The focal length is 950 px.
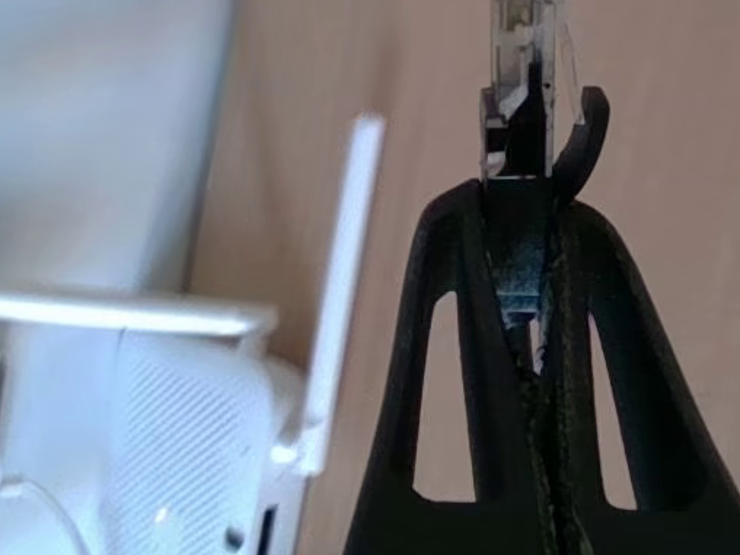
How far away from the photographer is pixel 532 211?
0.12m

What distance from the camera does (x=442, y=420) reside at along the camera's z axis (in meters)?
0.42

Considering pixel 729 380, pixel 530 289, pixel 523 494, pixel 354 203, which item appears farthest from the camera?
pixel 354 203

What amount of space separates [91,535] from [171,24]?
0.28 metres

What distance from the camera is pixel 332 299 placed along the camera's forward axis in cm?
44.2

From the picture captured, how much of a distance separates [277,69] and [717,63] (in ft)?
0.76

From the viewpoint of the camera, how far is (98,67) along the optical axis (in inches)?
18.63

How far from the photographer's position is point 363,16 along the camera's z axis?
456mm

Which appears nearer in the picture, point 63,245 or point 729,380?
point 729,380

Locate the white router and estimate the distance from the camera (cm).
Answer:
(182, 452), 49.3 cm

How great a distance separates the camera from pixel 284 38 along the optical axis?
490 millimetres

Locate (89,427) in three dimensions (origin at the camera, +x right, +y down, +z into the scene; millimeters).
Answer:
(-148, 80, 520)

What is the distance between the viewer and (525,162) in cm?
11.8

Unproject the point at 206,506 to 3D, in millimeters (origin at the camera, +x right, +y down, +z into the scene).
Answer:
(-80, 113, 480)

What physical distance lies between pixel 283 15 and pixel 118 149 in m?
0.11

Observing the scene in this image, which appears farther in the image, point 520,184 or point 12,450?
point 12,450

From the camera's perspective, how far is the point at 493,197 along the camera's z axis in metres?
0.12

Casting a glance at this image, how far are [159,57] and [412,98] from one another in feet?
0.47
